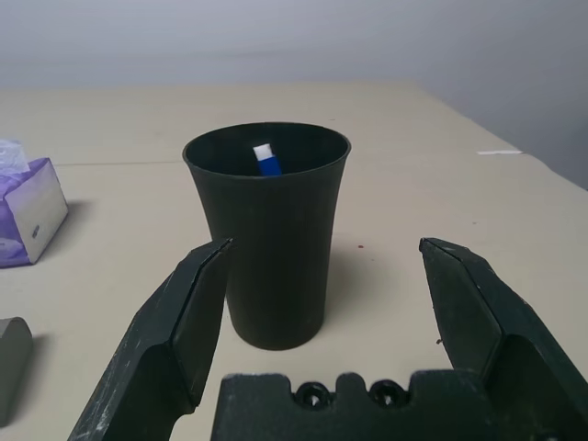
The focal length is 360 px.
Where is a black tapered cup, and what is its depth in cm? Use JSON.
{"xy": [267, 242], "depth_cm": 16.7}
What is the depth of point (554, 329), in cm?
22.0
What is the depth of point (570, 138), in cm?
142.7
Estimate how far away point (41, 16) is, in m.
1.126
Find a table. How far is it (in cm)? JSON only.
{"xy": [414, 193], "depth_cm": 38.5}
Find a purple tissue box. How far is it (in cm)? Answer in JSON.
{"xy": [30, 209], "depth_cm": 29.6}
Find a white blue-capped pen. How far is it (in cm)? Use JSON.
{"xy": [265, 162], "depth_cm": 21.2}
